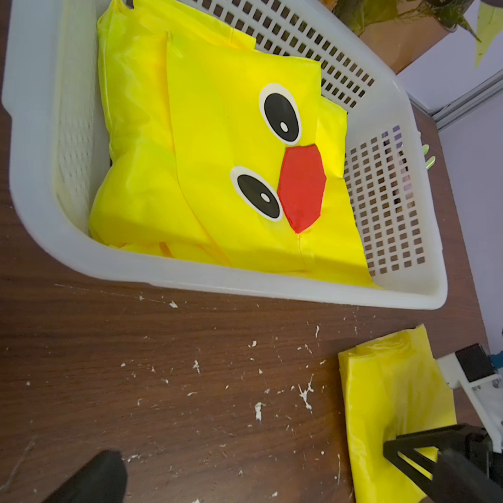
the basket at pixel (52, 94) left-right relation to gripper	Left
the basket at pixel (52, 94) up/down offset (gripper frame)	9.6 cm up
gripper advance to level with the basket at pixel (52, 94)	9.1 cm
